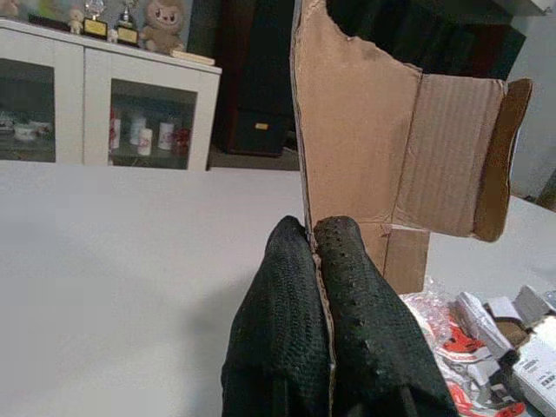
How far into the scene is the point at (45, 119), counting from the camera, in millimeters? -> approx. 912 mm
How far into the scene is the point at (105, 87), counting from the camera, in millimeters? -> approx. 913 mm
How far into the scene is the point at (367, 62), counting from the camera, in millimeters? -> approx. 179 mm
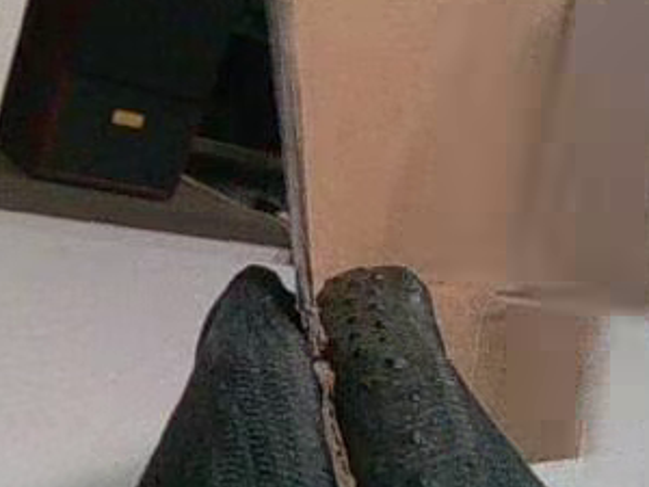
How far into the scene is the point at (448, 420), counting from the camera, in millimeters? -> approx. 70 mm
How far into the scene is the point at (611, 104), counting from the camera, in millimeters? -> approx. 207 mm
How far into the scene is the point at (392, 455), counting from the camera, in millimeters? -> approx. 66 mm
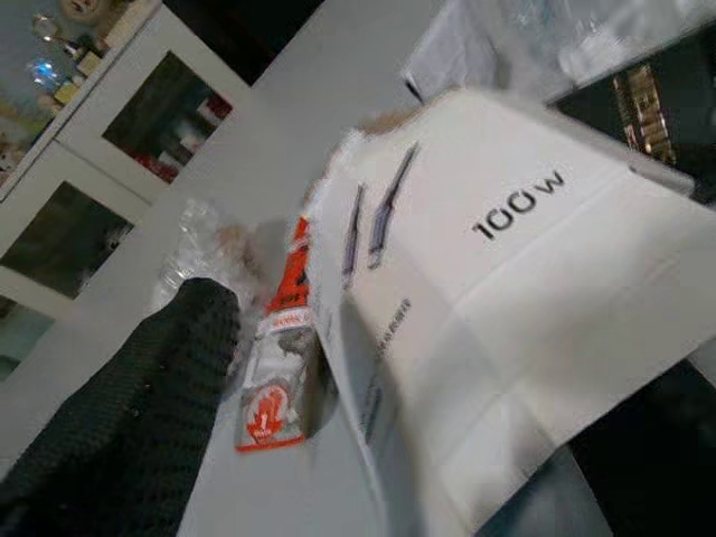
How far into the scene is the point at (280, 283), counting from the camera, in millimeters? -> approx. 248 mm
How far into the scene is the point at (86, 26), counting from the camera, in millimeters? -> approx. 1080 mm
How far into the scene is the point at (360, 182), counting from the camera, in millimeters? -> approx. 140 mm
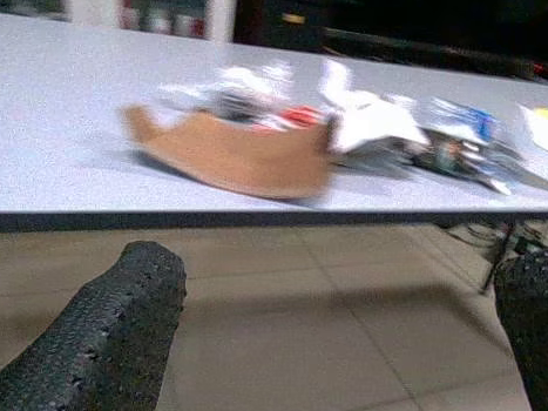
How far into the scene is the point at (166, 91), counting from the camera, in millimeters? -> approx. 555 mm
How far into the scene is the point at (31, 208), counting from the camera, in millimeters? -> approx. 318 mm
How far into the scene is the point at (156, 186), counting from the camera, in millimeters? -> approx. 371 mm
